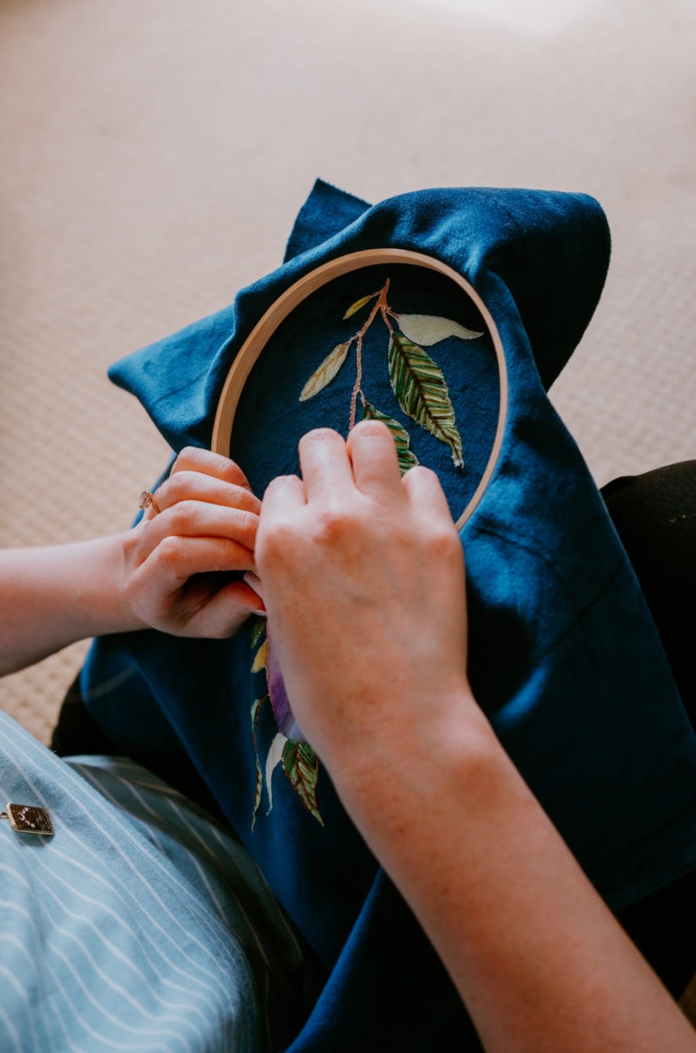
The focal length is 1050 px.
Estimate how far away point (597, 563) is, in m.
0.427
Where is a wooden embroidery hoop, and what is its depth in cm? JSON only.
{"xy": [312, 287], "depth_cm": 51.7}
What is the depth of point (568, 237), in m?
0.489
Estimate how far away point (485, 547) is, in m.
0.440
